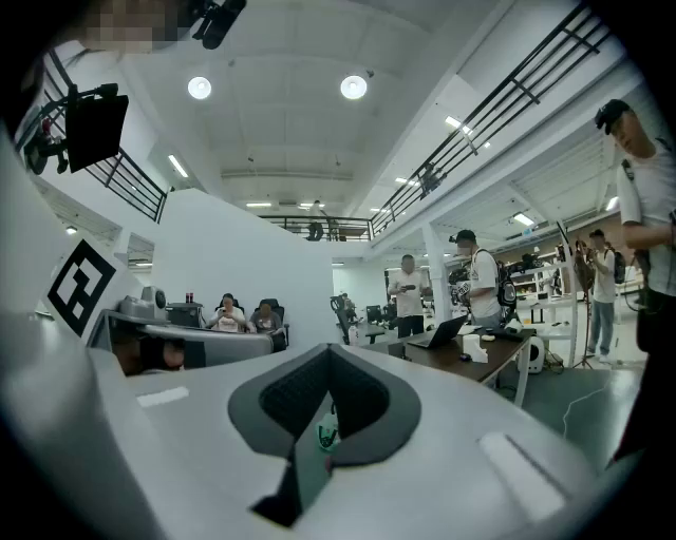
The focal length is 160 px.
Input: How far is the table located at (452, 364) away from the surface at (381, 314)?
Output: 5.19 metres
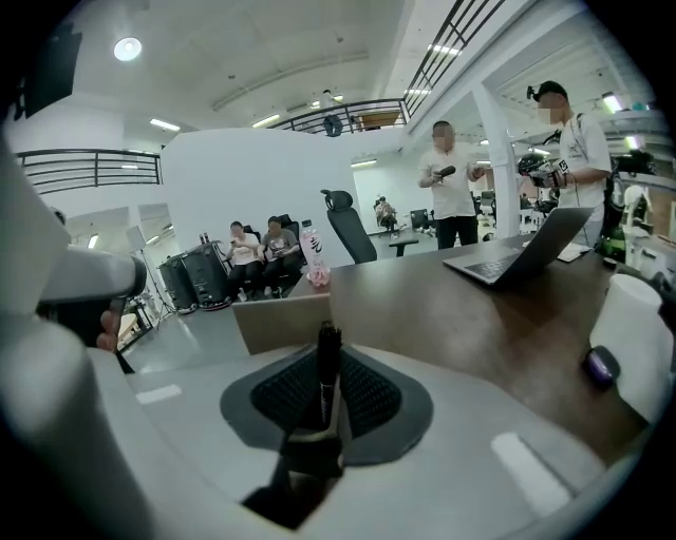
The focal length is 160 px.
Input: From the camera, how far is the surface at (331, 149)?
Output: 2.06 metres
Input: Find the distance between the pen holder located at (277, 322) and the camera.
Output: 0.11 metres
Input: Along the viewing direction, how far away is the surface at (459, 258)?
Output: 0.45 metres
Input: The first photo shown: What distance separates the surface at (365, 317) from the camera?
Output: 5.54 metres
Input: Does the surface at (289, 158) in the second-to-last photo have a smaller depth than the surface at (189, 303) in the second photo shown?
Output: nope
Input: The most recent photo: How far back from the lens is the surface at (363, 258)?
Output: 1.02 metres
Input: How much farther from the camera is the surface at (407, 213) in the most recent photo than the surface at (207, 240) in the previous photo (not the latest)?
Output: 2.01 metres
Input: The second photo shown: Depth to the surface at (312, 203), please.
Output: 2.30 metres
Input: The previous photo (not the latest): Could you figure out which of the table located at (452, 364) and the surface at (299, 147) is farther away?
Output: the surface at (299, 147)
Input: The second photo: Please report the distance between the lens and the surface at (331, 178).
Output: 2.19 metres
